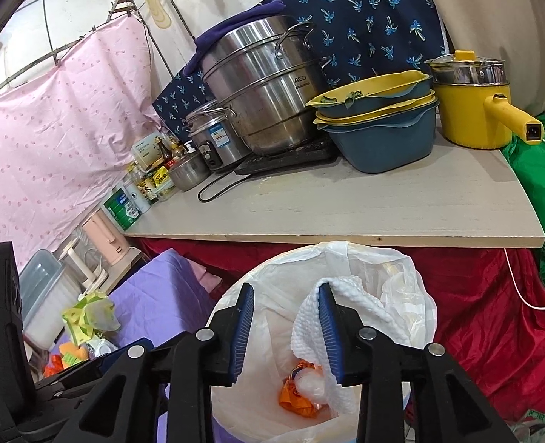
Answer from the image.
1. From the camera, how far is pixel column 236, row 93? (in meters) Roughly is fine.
0.45 m from the camera.
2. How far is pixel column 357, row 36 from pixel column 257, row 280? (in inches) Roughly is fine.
Best guess: 30 in.
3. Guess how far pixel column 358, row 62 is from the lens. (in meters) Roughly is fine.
It's 0.61 m away.
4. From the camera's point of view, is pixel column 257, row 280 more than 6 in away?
yes
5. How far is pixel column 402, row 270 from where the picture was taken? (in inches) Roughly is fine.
The camera is 8 in from pixel column 402, row 270.
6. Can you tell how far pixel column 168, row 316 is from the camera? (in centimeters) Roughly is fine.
About 37 cm from the camera.
